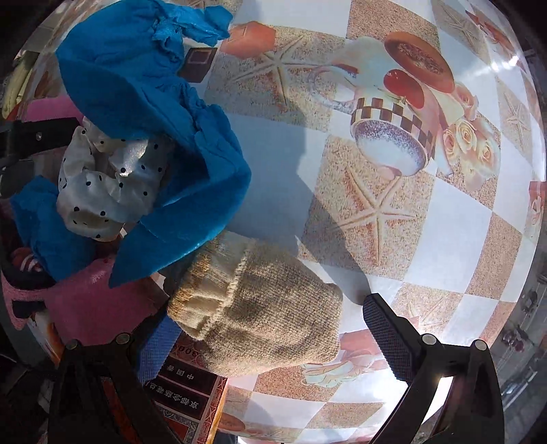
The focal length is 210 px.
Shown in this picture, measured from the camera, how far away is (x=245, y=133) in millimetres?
94

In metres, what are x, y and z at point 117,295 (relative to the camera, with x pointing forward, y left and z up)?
(0.096, 0.094, -0.037)

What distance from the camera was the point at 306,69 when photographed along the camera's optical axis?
82 millimetres

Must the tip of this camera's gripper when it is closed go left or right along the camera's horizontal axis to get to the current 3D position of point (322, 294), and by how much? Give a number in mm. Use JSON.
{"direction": "right", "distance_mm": 18}

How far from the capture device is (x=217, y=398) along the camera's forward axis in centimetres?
9.2

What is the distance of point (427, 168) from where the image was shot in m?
0.089

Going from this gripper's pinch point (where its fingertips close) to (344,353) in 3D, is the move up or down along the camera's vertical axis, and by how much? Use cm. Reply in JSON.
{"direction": "down", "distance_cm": 4.6}

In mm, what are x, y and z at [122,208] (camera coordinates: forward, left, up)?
(78, 71, 11)

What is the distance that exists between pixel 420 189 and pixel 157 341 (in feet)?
0.486

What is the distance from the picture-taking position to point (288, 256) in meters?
0.088

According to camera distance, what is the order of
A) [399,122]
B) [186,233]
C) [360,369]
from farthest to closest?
1. [360,369]
2. [399,122]
3. [186,233]

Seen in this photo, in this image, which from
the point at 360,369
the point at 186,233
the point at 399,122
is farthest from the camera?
the point at 360,369

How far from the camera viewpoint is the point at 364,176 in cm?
9.4

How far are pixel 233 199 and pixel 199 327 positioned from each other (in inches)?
2.00

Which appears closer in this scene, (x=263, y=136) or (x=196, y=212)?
(x=196, y=212)

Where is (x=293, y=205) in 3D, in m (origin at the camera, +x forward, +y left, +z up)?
(0.101, -0.009, 0.013)

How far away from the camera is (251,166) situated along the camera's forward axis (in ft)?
0.321

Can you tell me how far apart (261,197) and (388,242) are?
0.231 feet

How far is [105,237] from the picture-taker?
0.086m

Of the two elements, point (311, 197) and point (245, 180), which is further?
point (311, 197)

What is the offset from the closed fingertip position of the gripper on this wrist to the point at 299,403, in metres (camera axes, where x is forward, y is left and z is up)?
(0.013, -0.020, -0.115)

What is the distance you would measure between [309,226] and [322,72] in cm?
8.1

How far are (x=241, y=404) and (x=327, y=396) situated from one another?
81 millimetres

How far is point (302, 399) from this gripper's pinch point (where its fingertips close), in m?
0.110

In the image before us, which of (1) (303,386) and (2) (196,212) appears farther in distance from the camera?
(1) (303,386)

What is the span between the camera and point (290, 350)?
0.256 ft
